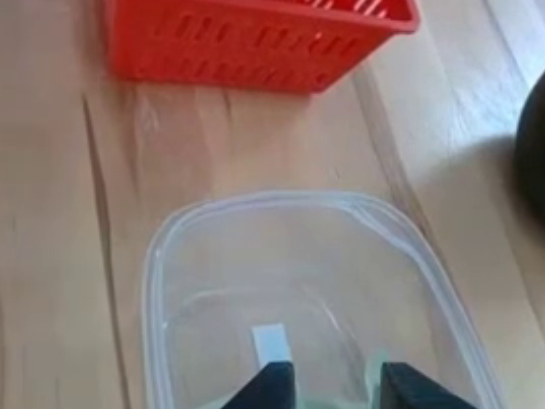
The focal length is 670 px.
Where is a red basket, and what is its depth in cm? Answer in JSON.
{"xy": [304, 17], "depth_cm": 22.2}
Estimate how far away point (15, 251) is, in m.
0.21
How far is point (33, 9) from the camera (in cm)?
24.5
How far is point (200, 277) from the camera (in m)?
0.23
